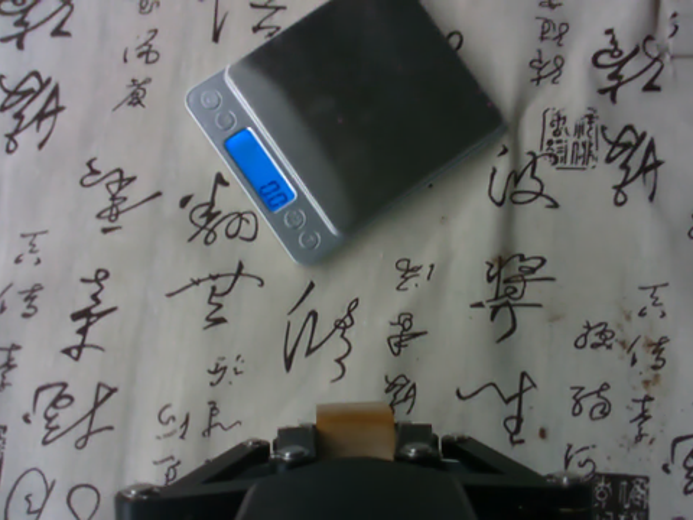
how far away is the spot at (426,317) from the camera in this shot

318 mm

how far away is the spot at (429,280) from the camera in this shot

321 mm

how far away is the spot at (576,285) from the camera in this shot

321 mm

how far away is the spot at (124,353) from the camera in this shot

316 mm

